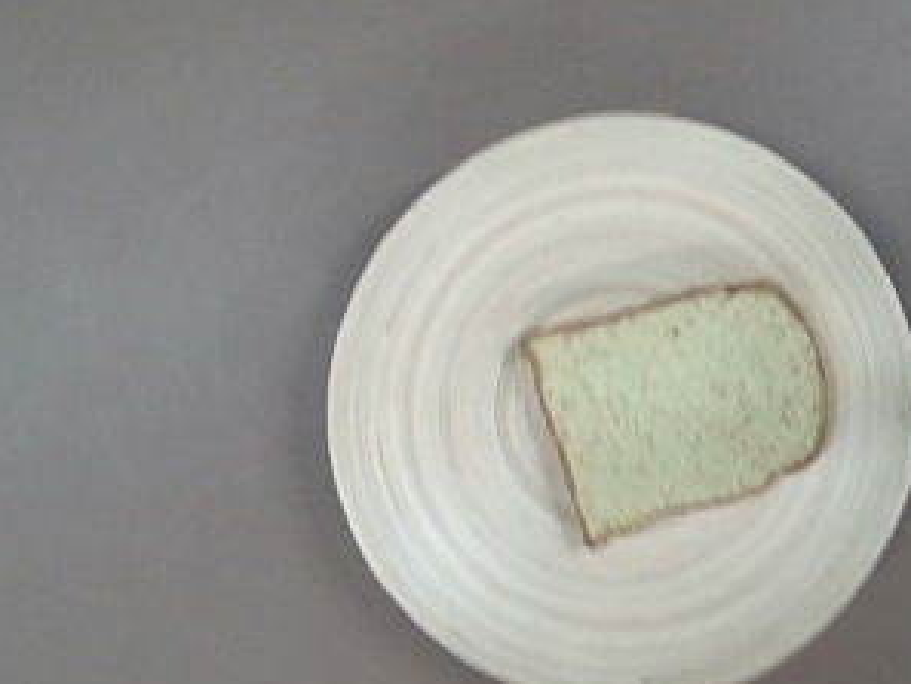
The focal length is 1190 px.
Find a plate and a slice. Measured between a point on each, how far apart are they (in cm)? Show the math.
Plate: pixel (596, 213), depth ≈ 62.7 cm
Slice: pixel (685, 403), depth ≈ 62.3 cm
Gap in the image plane ≈ 11.0 cm
Depth gap = 62.7 - 62.3 = 0.4 cm
Total distance = √(gap in the image plane² + depth gap²) = √(11.0² + 0.4²) = 11.0 cm
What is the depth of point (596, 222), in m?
0.628
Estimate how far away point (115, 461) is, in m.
0.628
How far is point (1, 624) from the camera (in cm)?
63.2
